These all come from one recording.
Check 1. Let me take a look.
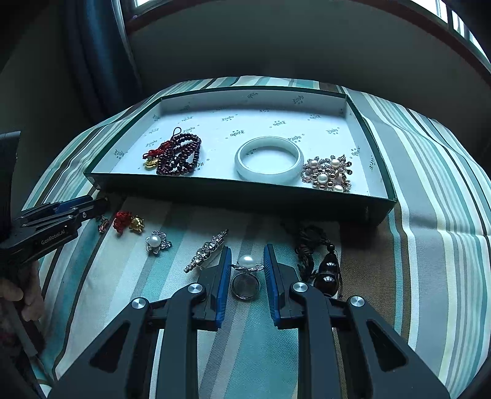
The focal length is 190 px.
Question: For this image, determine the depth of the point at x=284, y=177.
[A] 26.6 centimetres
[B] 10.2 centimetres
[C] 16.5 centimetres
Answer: [C]

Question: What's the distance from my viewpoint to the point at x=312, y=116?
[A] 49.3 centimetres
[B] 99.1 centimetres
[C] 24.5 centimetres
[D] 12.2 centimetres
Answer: [C]

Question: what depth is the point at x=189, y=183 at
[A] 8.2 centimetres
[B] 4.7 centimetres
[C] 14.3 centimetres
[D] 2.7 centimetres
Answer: [C]

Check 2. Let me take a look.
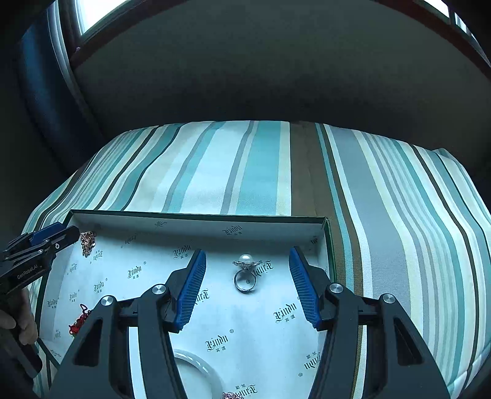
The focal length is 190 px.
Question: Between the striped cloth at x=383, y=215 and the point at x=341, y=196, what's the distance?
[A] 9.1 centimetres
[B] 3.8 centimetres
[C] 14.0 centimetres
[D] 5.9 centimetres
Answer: [D]

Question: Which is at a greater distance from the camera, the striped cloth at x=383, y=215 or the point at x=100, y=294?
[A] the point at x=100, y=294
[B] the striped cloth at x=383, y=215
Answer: [B]

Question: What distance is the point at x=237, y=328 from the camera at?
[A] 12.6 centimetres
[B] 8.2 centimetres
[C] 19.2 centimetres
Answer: [A]

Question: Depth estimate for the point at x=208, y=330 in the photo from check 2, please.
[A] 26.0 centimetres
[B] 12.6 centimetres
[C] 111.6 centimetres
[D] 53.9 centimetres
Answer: [B]

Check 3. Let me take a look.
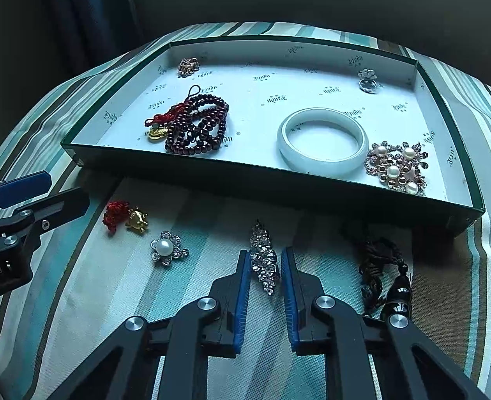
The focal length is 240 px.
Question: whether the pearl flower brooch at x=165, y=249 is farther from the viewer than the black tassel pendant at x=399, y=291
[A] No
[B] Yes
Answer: [B]

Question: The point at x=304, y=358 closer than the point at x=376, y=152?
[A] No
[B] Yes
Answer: [B]

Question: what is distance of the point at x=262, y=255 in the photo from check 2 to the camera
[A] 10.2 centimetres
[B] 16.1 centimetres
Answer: [B]

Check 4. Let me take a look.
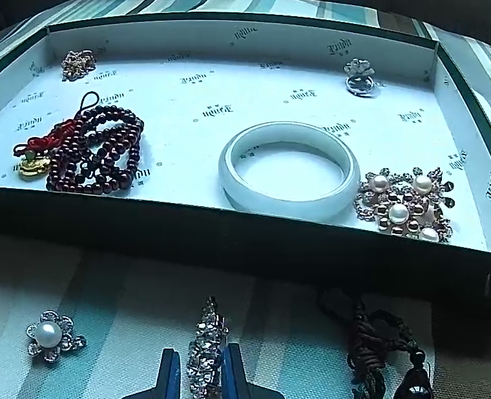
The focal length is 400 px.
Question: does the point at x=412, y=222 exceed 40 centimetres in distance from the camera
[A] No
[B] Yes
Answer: [A]

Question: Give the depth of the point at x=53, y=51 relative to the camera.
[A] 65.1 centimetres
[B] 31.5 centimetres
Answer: [B]

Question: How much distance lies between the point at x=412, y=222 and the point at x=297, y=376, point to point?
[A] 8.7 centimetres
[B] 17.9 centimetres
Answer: [A]

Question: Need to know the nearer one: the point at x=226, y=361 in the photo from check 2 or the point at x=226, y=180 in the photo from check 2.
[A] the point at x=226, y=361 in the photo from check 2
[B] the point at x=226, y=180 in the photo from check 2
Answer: [A]

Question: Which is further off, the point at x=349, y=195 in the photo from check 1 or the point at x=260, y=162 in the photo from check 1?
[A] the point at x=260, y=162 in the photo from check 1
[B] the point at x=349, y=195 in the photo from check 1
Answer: [A]

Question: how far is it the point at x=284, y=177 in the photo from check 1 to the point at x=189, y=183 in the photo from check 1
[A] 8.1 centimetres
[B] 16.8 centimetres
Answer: [A]

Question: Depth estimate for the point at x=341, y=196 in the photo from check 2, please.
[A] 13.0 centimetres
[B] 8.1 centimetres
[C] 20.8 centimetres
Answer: [C]

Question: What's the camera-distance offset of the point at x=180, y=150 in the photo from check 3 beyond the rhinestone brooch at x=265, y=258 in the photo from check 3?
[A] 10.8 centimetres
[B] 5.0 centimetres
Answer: [B]

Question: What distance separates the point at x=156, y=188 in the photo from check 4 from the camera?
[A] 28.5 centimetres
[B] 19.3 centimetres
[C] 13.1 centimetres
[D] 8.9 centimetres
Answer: [B]

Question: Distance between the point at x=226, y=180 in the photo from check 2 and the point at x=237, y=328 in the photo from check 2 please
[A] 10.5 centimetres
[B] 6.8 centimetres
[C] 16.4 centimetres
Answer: [C]

